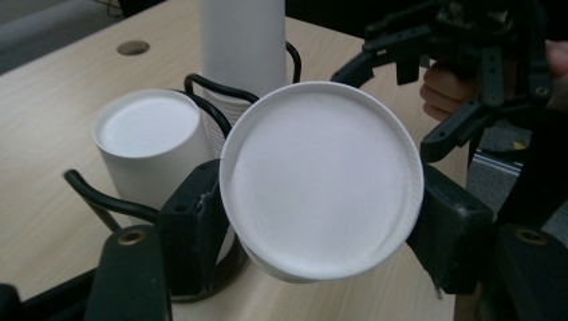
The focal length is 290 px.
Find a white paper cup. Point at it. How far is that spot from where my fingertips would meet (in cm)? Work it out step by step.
Where the fingertips would meet: at (309, 179), depth ≈ 11.4 cm
White paper cup: at (322, 179), depth ≈ 8.1 cm
Ahead = object depth − fingertip depth = 8.1 − 11.4 = -3.3 cm
Right of the fingertips ≈ 0.1 cm
Down from the fingertips ≈ -0.2 cm
Total distance = √(ahead² + right² + down²) = √((-3.3)² + 0.1² + (-0.2)²) = 3.3 cm
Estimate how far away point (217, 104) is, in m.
0.23
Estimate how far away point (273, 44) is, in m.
0.20
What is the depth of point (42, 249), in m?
0.24
